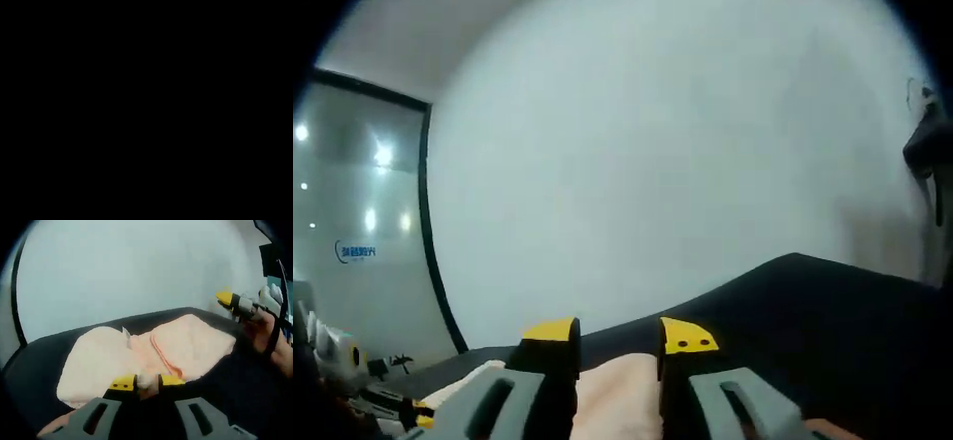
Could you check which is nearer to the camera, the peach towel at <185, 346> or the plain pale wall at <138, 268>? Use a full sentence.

The peach towel at <185, 346> and the plain pale wall at <138, 268> differ in depth, and the closer of them is the peach towel.

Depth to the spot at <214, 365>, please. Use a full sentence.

The spot at <214, 365> has a depth from the camera of 14.1 centimeters.

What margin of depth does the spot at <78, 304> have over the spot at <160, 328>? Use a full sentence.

The distance from the camera to the spot at <78, 304> exceeds that to the spot at <160, 328> by 16.0 centimeters.

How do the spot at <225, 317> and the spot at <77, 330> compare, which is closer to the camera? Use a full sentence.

Of the spot at <225, 317> and the spot at <77, 330>, nearest the camera position is the spot at <77, 330>.

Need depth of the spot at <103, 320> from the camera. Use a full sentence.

Relative to the camera, the spot at <103, 320> sits at a depth of 49.1 centimeters.

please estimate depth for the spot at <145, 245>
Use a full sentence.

The distance between the lens and the spot at <145, 245> is 39.2 centimeters.

